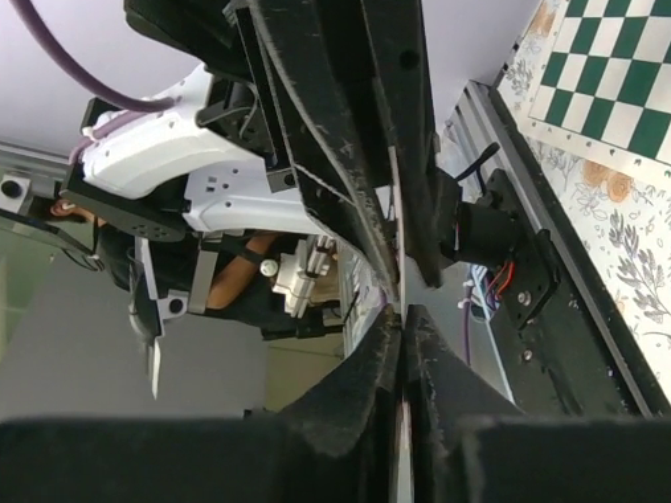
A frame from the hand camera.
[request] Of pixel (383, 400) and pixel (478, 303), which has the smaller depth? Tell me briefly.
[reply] Pixel (383, 400) is in front.
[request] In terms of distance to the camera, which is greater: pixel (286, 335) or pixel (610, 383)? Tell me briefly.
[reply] Pixel (286, 335) sits farther back.
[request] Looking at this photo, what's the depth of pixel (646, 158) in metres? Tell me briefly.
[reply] Somewhere near 0.423 metres.
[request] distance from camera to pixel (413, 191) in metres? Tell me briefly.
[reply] The depth is 0.193 metres.
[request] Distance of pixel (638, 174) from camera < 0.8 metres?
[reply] yes
